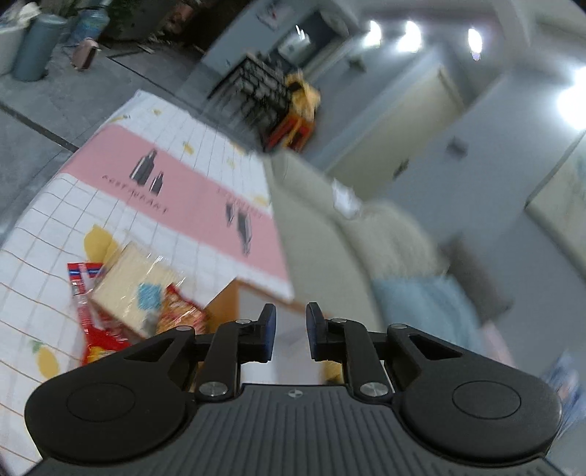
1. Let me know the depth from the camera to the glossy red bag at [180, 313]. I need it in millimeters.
Maybe 327 mm.
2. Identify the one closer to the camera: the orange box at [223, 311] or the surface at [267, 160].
The orange box at [223, 311] is in front.
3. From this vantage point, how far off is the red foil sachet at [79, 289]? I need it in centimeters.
That's 27.3 cm.
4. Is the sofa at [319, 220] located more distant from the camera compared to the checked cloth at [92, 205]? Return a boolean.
True
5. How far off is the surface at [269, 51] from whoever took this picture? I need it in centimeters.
Depth: 414.2 cm.
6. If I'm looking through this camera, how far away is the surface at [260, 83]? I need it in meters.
That's 3.331 m.
